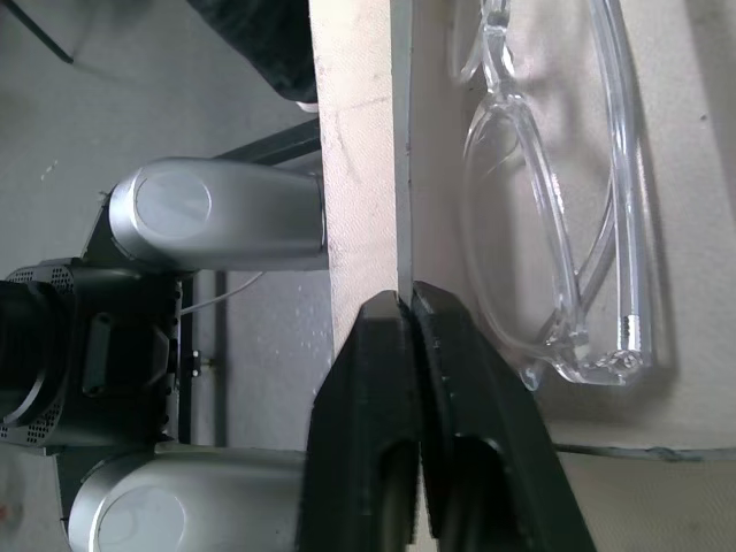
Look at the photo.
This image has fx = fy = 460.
(1) Is point (122, 196) more remote from the camera than point (544, 37)? True or false?
Solution: true
